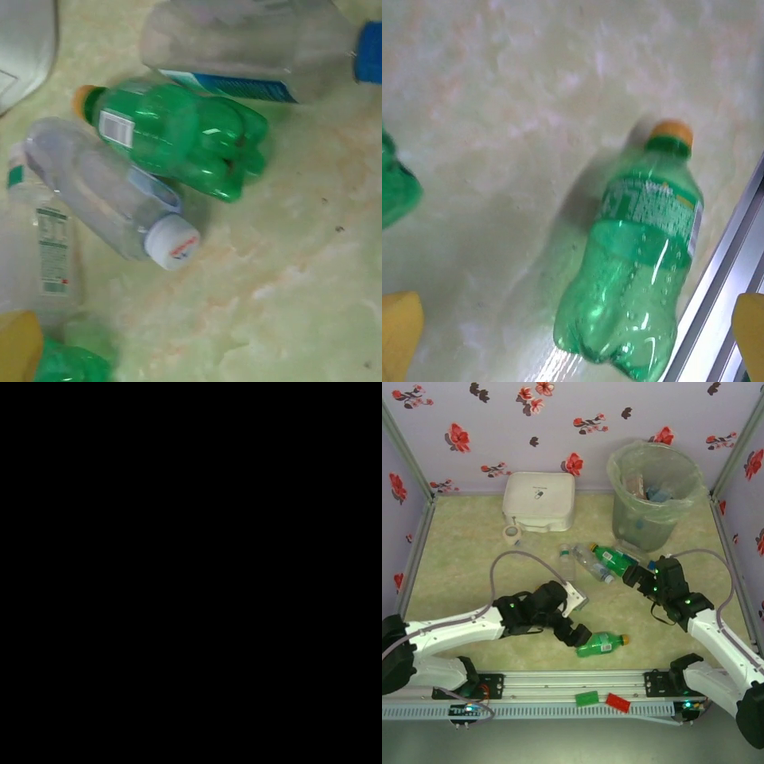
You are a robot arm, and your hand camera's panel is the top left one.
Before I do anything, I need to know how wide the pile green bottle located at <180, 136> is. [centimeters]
About 5.5 cm.
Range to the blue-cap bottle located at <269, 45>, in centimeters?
Somewhere near 18.4 cm.
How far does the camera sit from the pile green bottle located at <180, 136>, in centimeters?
Roughly 20.0 cm.
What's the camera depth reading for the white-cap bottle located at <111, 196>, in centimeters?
I'd say 22.6 cm.
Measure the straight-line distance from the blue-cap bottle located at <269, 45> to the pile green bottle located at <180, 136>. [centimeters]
6.8 cm
